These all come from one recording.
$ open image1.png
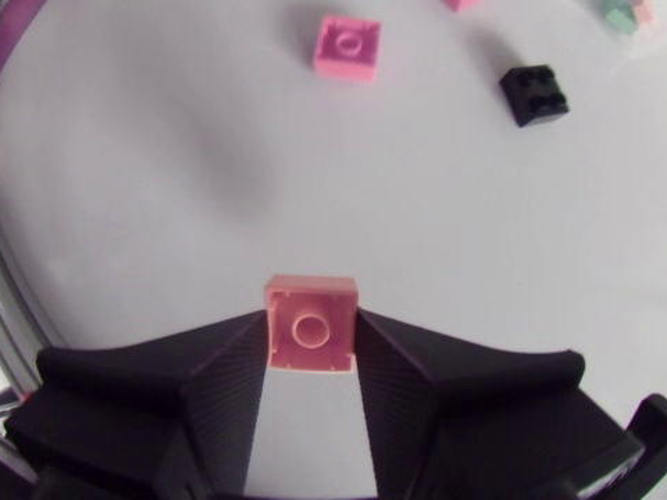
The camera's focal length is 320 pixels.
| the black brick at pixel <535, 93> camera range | 132 mm |
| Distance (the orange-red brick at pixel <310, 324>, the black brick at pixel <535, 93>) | 165 mm |
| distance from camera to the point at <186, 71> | 161 mm |
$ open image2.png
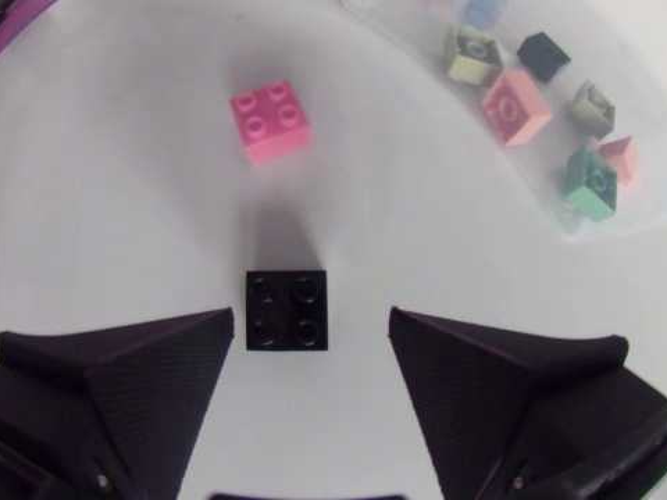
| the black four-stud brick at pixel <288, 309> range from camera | 116 mm |
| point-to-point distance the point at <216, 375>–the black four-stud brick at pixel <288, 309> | 37 mm |
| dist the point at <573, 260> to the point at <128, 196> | 252 mm |
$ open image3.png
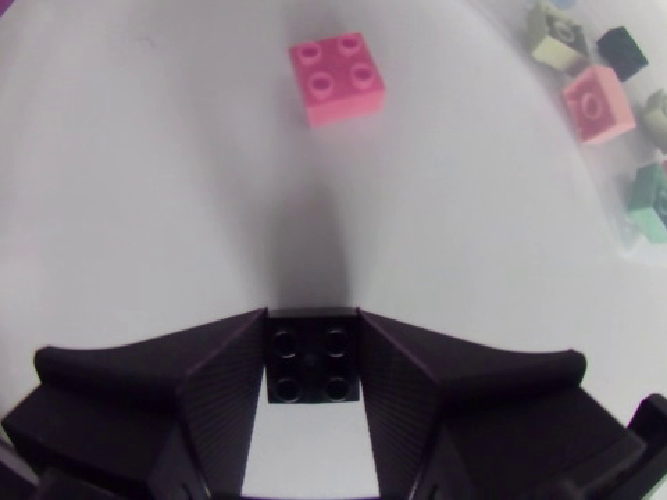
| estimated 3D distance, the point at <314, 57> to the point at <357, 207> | 61 mm |
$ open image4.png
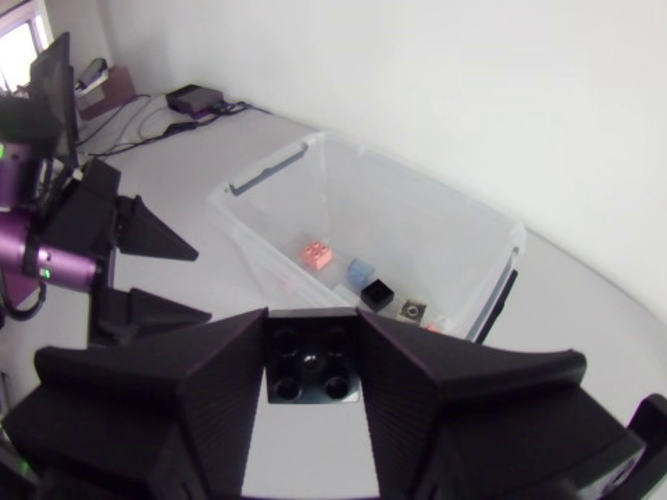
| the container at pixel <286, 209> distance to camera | 400 mm |
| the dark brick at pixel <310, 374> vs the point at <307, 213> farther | the point at <307, 213> |
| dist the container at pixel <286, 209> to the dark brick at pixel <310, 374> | 315 mm |
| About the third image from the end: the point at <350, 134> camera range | 154 mm |
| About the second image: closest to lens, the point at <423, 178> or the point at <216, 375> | the point at <216, 375> |
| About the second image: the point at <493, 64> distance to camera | 140 mm |
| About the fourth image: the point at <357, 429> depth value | 313 mm |
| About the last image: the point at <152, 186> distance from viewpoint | 629 mm |
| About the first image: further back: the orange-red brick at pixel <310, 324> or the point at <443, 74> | the point at <443, 74> |
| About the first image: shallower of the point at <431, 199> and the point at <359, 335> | the point at <359, 335> |
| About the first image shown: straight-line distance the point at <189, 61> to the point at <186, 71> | 8 mm |
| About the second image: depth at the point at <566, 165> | 157 mm |
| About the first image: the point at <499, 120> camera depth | 152 mm |
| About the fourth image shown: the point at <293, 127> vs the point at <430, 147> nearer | the point at <430, 147> |
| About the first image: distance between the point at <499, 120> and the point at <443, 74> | 41 mm |
